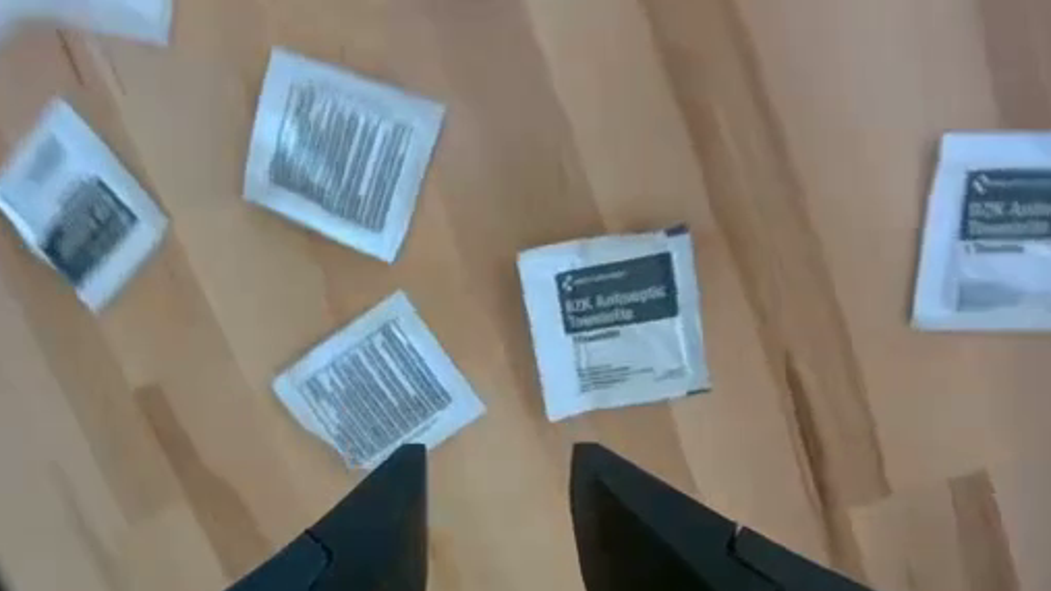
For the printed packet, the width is 5.3 centimetres.
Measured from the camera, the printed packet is 21.6 centimetres away.
